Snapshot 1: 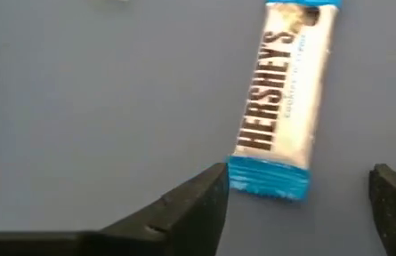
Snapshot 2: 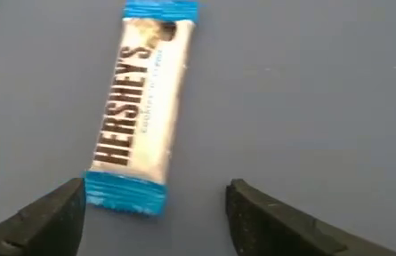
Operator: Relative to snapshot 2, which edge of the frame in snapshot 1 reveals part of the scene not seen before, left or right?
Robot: left
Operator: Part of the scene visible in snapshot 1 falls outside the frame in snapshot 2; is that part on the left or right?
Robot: left
